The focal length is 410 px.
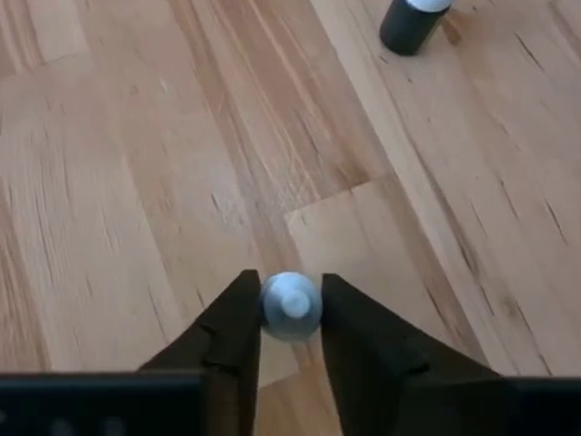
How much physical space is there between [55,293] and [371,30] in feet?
0.494

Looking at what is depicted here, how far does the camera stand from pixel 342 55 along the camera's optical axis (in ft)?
0.519

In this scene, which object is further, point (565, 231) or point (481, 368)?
point (565, 231)

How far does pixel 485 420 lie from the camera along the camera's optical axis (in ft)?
0.140

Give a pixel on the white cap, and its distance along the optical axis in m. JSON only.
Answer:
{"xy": [291, 303], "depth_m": 0.094}

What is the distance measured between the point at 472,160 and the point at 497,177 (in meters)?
0.011

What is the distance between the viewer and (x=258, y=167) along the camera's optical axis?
14.4cm

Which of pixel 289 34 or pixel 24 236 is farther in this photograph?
pixel 289 34

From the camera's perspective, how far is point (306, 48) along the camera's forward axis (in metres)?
0.158

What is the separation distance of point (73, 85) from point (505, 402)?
16.1 cm

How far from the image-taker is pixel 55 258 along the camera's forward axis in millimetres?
129

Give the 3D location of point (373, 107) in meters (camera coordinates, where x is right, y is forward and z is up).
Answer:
(0.031, 0.154, 0.041)

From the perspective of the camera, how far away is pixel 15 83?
14.4cm

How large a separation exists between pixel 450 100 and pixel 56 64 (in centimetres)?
14.9

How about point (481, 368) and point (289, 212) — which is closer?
point (481, 368)

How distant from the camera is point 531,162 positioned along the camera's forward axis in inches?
6.06

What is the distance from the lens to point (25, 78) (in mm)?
145

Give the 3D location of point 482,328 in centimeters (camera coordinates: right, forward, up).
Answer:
(6.3, 13.7, -3.7)
